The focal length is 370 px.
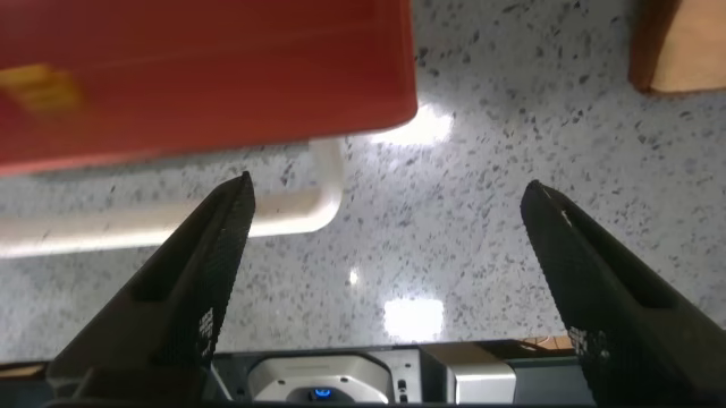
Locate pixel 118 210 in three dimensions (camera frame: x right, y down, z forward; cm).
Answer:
(-11.6, 0.1, 17.6)

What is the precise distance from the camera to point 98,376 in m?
0.061

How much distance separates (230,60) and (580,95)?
0.127 m

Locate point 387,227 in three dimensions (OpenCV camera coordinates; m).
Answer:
(0.013, 0.009, 0.179)

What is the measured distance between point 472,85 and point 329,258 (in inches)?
4.31

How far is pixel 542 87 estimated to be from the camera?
0.134 meters

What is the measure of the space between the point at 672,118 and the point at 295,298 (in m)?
0.196

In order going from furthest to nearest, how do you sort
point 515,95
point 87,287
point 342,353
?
point 342,353 → point 87,287 → point 515,95

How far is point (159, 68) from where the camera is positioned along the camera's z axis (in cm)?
12.8

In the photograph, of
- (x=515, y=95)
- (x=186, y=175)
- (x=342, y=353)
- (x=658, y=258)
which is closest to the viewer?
(x=515, y=95)

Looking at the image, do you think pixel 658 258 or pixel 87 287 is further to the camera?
pixel 87 287

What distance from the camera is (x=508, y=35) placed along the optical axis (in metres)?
0.123

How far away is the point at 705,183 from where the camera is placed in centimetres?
15.8

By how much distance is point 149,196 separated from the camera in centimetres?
17.0

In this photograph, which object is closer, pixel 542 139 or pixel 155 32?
pixel 155 32

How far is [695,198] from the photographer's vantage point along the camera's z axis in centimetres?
16.3

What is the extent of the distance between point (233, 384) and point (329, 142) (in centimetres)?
33.2

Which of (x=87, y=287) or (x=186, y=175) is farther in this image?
(x=87, y=287)

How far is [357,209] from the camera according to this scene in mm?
172

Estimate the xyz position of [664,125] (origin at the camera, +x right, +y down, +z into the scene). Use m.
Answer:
(0.118, -0.032, 0.142)

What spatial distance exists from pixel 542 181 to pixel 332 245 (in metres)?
0.102

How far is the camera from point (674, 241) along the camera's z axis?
180 millimetres

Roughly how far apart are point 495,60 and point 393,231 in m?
0.088
